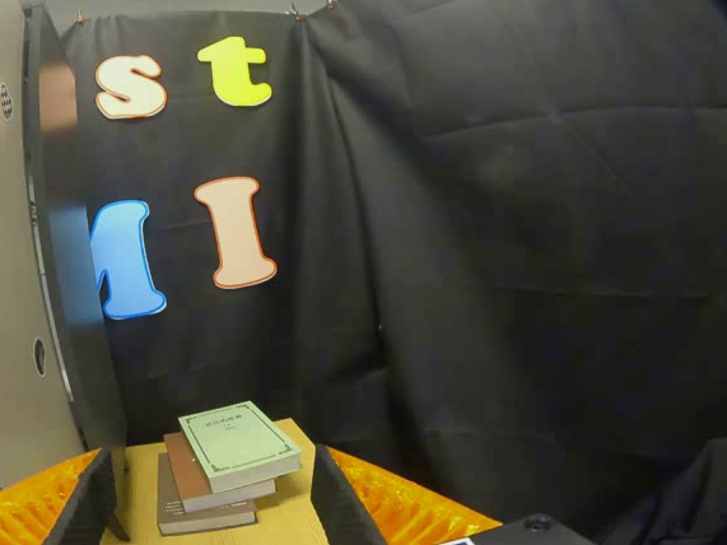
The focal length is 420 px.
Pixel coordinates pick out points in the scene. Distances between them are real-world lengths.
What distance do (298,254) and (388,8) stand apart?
0.800m

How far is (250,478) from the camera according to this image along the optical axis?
571 millimetres

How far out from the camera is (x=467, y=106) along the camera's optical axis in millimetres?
800

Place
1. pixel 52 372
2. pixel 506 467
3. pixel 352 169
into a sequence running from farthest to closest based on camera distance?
1. pixel 352 169
2. pixel 506 467
3. pixel 52 372

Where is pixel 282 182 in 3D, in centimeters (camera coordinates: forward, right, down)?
(101.3, -19.9, -26.2)

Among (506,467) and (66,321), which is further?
(506,467)

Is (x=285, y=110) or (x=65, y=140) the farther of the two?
(x=285, y=110)

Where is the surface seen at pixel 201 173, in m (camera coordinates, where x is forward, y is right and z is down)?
(0.899, -0.374, -0.276)

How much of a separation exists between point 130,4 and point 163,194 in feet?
2.342

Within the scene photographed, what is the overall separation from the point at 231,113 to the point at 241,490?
3.200ft

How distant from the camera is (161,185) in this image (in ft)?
2.760

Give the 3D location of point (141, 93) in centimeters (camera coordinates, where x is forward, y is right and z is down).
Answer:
(81.5, -50.4, -52.3)

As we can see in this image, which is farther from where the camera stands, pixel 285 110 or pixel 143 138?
pixel 285 110

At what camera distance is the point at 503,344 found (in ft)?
2.656

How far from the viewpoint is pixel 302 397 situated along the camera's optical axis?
103.7cm

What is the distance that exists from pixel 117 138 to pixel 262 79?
17.98 inches

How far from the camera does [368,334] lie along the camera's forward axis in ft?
3.367

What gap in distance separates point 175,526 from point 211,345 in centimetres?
50.1

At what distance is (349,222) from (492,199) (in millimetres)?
377

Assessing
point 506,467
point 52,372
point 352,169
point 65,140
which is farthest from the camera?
point 352,169

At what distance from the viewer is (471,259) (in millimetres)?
846

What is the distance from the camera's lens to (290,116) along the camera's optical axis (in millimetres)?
1043

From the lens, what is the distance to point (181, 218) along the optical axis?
866mm
